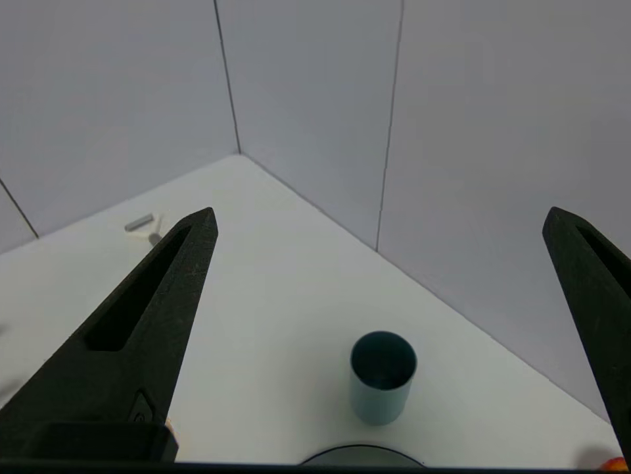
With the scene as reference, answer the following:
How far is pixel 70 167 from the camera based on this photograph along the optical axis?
709 millimetres

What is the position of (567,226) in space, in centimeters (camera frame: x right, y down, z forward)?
(6.7, -0.3, 11.0)

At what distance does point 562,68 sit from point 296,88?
404mm

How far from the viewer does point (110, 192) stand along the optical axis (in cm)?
77.9

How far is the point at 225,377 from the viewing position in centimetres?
53.4

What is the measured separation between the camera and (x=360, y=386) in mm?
444

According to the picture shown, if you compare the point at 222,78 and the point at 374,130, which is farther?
the point at 222,78

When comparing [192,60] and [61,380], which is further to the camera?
[192,60]

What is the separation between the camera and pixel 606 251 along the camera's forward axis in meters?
0.10

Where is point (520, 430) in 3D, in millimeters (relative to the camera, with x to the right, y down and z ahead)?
(249, 235, 500)

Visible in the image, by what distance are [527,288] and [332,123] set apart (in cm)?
35.3

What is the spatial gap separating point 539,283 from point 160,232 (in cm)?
58.1

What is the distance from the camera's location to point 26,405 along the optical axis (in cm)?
6.9

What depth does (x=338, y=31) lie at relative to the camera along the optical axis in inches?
21.14

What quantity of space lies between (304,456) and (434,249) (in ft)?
1.03

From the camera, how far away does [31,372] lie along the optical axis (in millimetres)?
535

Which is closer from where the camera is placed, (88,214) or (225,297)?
(225,297)
